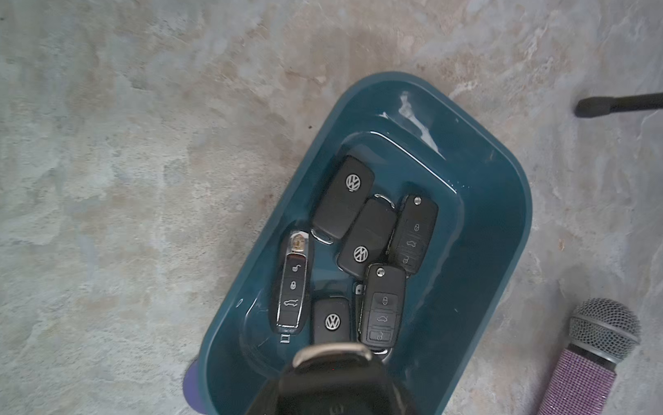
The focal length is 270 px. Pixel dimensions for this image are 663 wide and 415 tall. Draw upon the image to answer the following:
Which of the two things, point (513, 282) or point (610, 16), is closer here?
point (513, 282)

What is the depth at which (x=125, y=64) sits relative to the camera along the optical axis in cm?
21.0

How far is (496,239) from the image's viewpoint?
0.695 feet

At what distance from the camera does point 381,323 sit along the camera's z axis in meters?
0.21

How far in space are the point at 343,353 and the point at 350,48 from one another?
0.760 feet

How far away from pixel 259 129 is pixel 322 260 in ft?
0.36

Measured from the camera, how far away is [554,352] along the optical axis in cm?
26.5

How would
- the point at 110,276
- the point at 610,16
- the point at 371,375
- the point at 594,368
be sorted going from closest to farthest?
the point at 371,375 < the point at 110,276 < the point at 594,368 < the point at 610,16

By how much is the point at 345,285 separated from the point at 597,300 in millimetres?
249

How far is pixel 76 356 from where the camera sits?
19.6 cm

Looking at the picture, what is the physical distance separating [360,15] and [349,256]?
7.42 inches

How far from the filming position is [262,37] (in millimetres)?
229

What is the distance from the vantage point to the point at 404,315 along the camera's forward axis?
9.22 inches

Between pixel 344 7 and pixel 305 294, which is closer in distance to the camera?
pixel 305 294

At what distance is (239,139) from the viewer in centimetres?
22.3

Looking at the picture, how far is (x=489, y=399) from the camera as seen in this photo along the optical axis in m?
0.25

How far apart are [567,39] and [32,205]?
471 millimetres

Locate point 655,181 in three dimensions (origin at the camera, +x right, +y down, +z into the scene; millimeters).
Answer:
(349, -26, 290)

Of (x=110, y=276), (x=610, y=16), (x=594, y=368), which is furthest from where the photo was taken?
(x=610, y=16)

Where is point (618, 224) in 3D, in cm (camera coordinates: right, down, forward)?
(30.3, 1.7, 28.0)

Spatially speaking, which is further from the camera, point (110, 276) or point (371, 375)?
point (110, 276)

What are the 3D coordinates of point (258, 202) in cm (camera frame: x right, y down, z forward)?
(-5.9, -0.2, 22.4)

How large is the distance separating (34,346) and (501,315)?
382 mm
